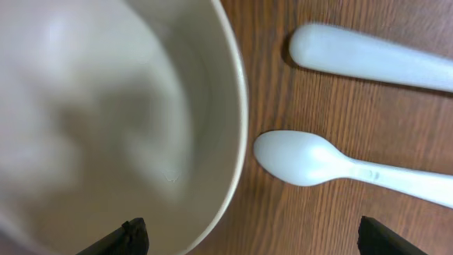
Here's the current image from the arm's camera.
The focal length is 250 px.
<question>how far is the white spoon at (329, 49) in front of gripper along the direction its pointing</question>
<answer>About 2.5 in</answer>
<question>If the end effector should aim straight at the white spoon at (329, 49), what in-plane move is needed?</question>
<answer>Right by 1.7 in, up by 2.3 in</answer>
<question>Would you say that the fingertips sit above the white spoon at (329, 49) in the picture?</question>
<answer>No</answer>
